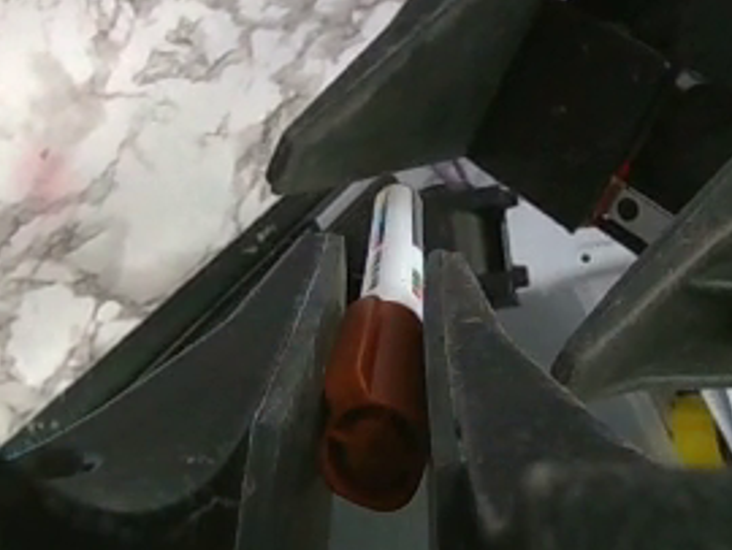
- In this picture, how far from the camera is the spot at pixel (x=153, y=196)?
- 62.4 cm
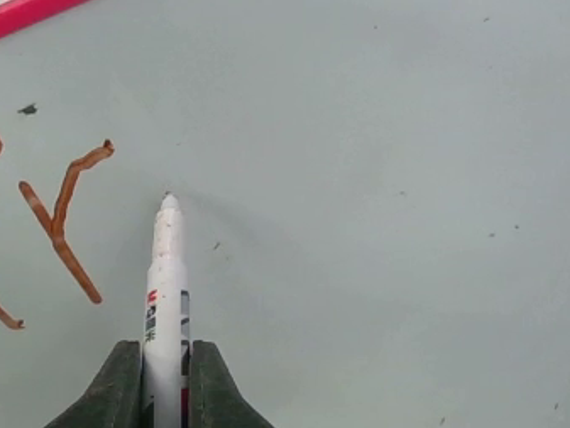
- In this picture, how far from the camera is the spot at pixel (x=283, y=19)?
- 17.3 cm
